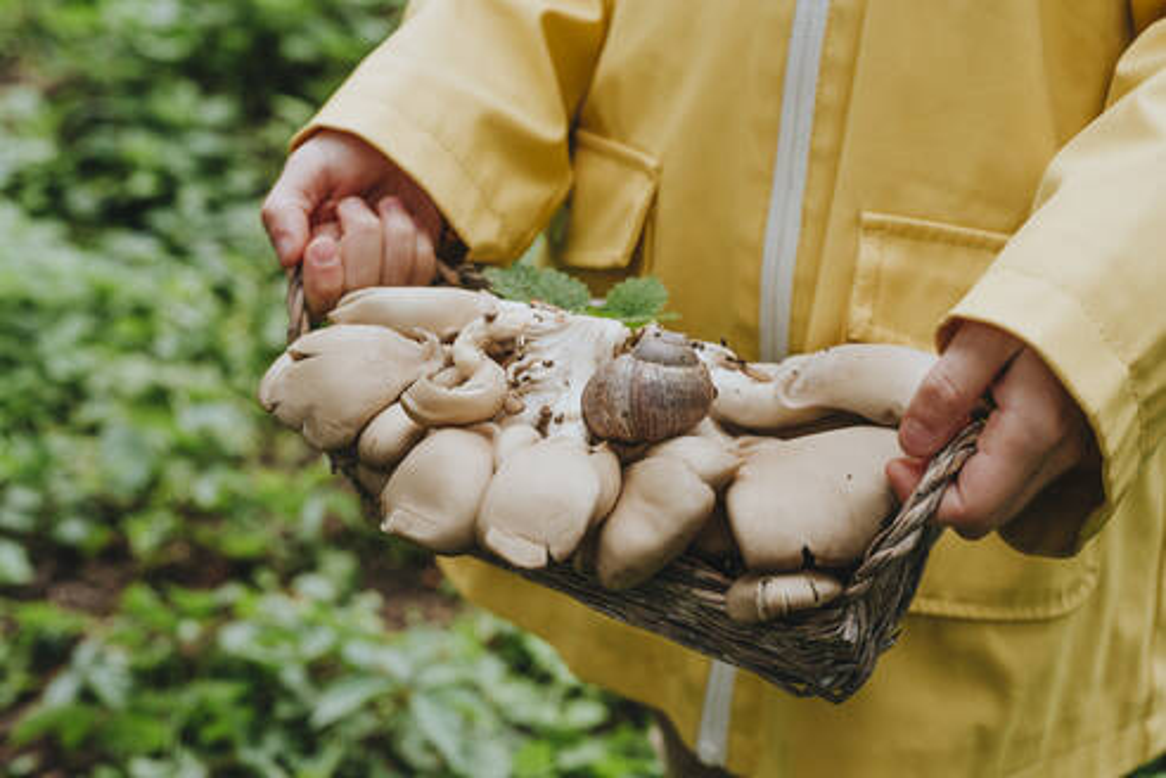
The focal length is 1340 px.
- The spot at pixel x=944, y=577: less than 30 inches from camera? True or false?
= True
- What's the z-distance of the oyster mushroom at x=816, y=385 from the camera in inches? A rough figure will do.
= 18
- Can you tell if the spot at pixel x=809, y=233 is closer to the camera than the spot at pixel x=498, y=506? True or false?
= False
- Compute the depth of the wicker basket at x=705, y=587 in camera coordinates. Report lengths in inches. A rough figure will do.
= 17
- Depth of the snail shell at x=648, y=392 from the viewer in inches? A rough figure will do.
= 18
